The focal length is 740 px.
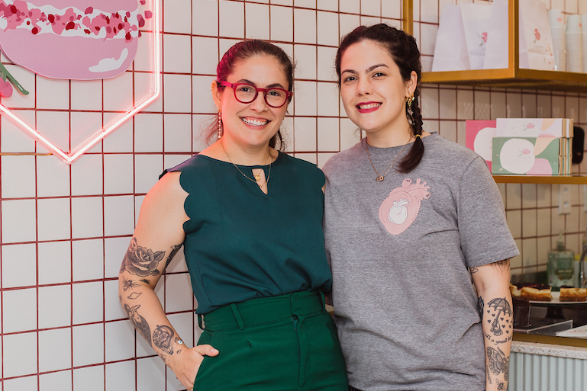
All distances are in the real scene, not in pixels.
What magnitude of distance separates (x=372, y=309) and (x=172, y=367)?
53cm

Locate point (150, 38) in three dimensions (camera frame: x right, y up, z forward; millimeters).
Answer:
(-447, 492, 2283)

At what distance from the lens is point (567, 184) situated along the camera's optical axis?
8.41 ft

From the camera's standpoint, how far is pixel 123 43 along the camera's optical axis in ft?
7.22

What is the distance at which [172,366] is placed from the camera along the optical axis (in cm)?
187

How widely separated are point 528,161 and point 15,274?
1.80 metres

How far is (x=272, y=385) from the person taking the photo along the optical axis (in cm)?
177

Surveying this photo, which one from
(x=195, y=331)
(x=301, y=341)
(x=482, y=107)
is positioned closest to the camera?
(x=301, y=341)

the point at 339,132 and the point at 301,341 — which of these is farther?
the point at 339,132

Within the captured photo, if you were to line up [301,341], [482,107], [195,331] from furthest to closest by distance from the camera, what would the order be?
[482,107], [195,331], [301,341]

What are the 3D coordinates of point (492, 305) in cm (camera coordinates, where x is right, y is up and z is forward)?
(49, -27, 183)

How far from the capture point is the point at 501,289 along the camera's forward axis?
6.02 ft

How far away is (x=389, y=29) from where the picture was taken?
1892mm

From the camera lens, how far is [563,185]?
2.61 meters

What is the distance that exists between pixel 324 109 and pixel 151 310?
115 cm

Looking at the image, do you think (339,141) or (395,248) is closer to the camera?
(395,248)

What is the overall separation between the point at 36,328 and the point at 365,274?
3.16ft

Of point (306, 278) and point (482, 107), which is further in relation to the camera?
point (482, 107)

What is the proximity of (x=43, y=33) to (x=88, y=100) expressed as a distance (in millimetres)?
231

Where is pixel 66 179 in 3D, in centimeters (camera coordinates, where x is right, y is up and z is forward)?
(-66, 5, 214)

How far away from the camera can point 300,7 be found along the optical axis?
8.67ft

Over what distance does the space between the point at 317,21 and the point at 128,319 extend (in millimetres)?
1254

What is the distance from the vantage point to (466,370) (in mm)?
1804
